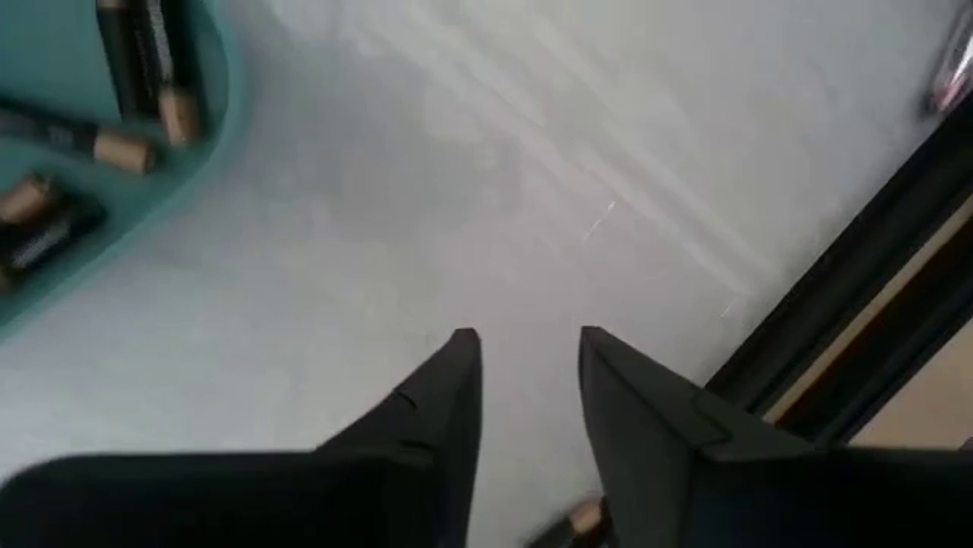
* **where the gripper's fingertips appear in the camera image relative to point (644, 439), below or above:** Above
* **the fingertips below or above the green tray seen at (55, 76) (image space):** Below
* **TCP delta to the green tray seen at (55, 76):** Left 13.8 cm / up 6.0 cm / forward 6.1 cm
